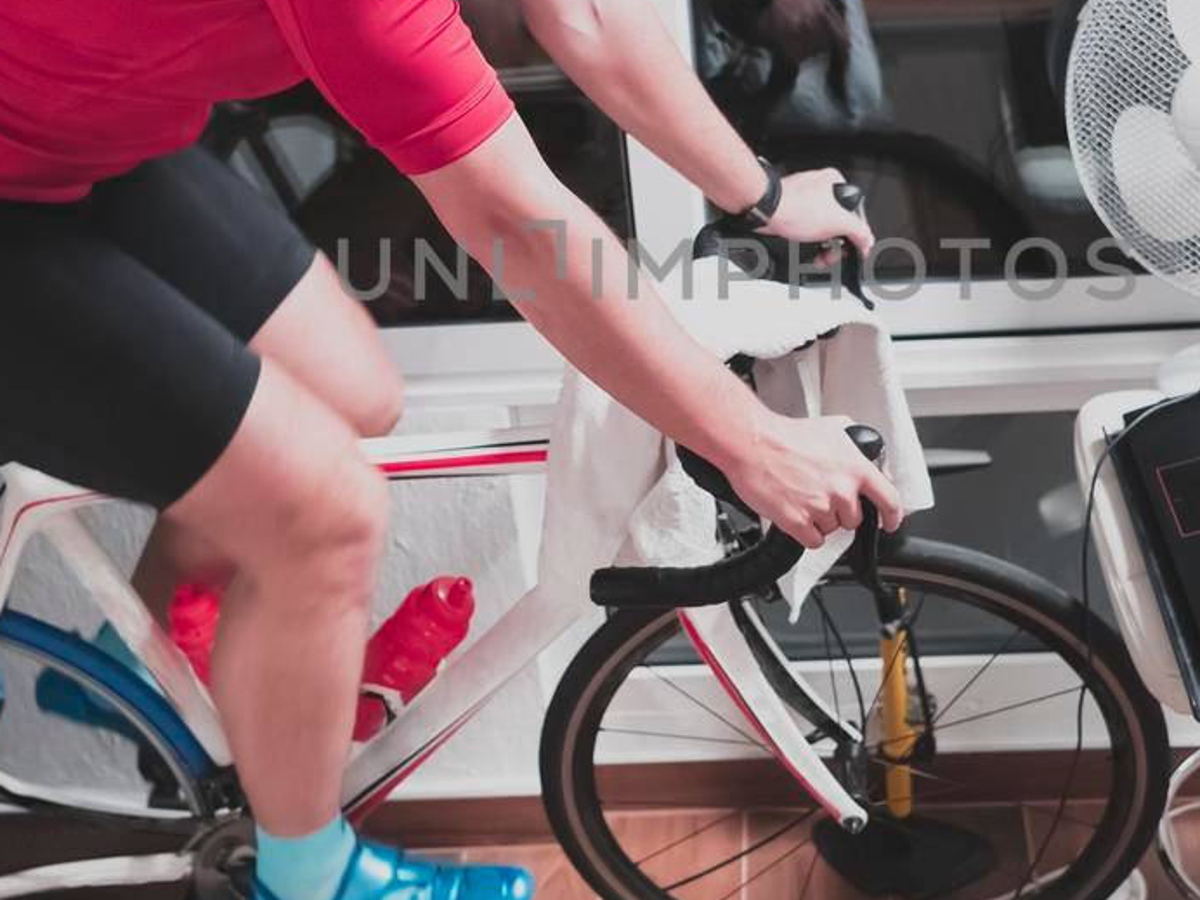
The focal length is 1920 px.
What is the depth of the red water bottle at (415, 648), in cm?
192.6
